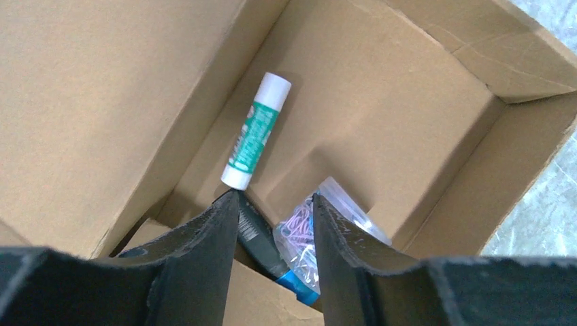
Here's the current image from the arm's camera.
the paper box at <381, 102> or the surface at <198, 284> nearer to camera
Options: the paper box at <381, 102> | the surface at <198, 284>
the surface at <198, 284>
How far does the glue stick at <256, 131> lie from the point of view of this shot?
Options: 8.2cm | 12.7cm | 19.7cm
19.7cm
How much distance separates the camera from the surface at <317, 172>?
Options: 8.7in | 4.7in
8.7in
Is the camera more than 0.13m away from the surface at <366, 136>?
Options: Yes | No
Yes
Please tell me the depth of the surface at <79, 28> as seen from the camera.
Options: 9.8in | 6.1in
6.1in
